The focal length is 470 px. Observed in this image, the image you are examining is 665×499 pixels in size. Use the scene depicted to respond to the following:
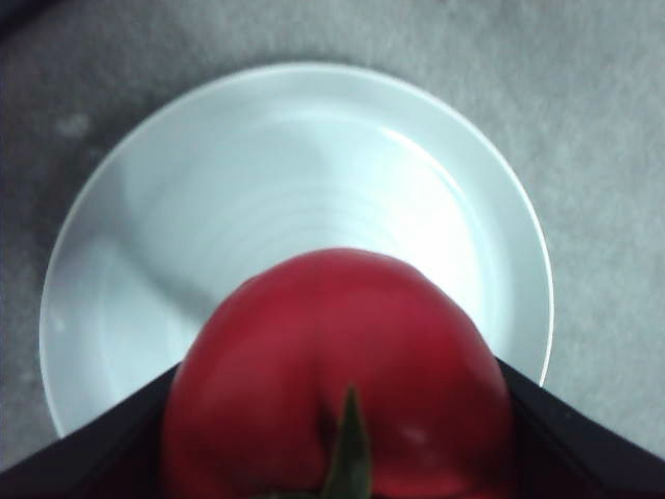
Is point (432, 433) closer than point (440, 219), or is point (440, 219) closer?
point (432, 433)

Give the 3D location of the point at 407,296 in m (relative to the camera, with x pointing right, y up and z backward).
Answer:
(0.014, -0.009, -0.085)

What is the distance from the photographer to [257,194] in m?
0.178

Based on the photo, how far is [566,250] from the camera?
8.32 inches

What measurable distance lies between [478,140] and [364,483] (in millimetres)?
143

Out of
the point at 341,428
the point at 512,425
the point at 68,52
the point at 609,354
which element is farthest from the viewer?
the point at 609,354

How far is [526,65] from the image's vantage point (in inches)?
7.86

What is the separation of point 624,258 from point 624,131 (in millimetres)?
58

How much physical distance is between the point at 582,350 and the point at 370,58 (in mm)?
160

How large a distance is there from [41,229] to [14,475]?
0.117m

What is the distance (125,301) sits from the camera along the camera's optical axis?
17.0 centimetres

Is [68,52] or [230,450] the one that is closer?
[230,450]

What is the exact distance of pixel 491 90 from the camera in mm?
197

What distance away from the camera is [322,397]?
73mm

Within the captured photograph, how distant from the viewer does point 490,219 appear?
0.191 m

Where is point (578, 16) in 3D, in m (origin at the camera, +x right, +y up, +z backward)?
(0.106, 0.100, -0.203)

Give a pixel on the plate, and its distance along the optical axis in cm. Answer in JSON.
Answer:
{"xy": [156, 239], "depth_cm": 17.1}

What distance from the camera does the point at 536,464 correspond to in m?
0.087

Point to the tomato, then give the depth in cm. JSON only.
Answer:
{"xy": [341, 380], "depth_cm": 7.4}
